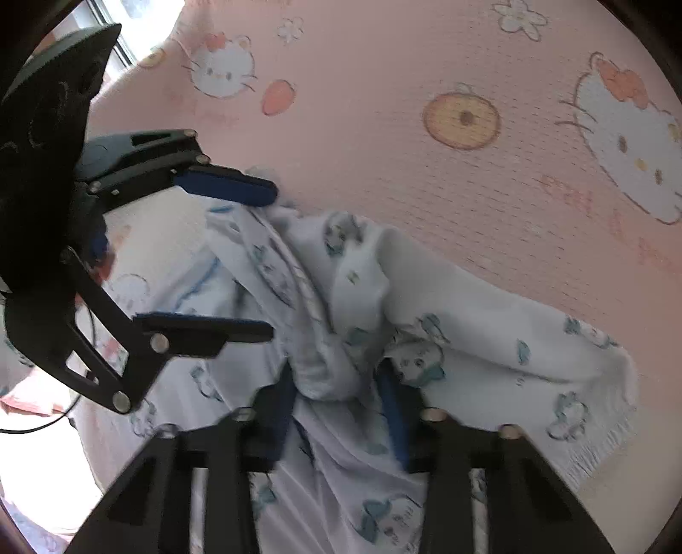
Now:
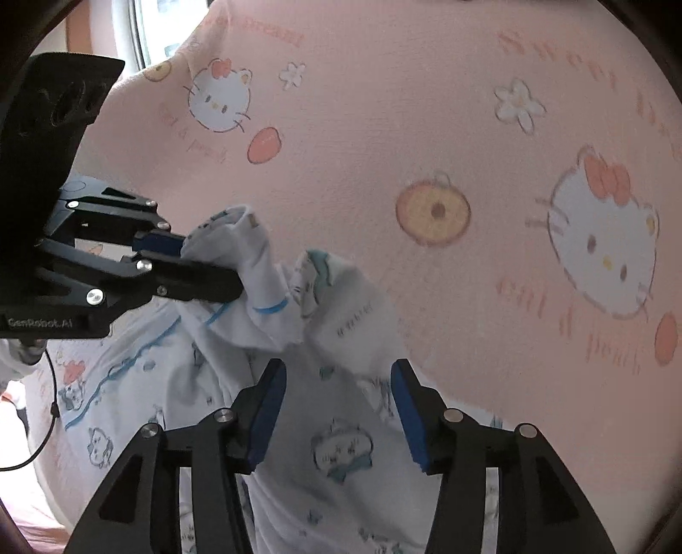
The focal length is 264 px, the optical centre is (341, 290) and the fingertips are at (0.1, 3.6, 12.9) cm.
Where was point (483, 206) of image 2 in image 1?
[510, 109]
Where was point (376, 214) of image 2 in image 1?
[404, 131]
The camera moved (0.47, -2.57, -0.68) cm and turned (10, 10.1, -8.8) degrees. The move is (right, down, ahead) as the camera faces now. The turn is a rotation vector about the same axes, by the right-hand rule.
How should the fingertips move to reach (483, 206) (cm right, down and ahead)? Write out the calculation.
Match in image 1: (510, 109)
Lens distortion: too large to triangulate
Depth by eye ~ 21.1 cm
Right of the camera ~ 13.3 cm
Down from the camera ~ -7.9 cm
From the fingertips = (right, down, depth) - fingertips = (13.3, -7.9, 21.1) - (0.1, 3.6, 12.9) = (13.2, -11.5, 8.2) cm
Would closing now pinch that exact spot? no
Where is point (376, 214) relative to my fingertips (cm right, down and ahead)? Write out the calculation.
Match in image 1: (404, 131)
Lens distortion: too large to triangulate
Depth by eye ~ 22.3 cm
Right of the camera ~ 3.1 cm
Down from the camera ~ -6.7 cm
From the fingertips = (right, down, depth) - fingertips = (3.1, -6.7, 22.3) - (0.1, 3.6, 12.9) = (3.0, -10.3, 9.4) cm
Would closing now pinch that exact spot? no
